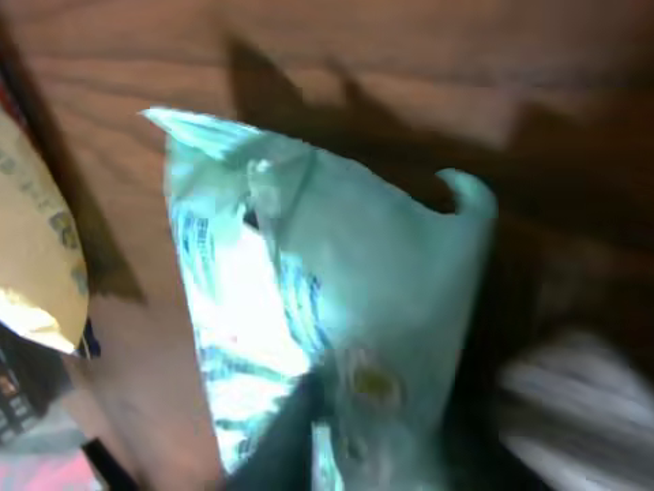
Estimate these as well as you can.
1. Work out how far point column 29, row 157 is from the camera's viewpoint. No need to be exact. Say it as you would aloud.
twenty-three centimetres
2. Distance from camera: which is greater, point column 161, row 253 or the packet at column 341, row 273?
point column 161, row 253
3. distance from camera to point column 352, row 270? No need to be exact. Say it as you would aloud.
seven centimetres
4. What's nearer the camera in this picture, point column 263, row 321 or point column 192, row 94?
point column 263, row 321
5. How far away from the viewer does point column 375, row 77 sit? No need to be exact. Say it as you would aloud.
eight centimetres
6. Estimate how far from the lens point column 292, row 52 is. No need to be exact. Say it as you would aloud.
nine centimetres
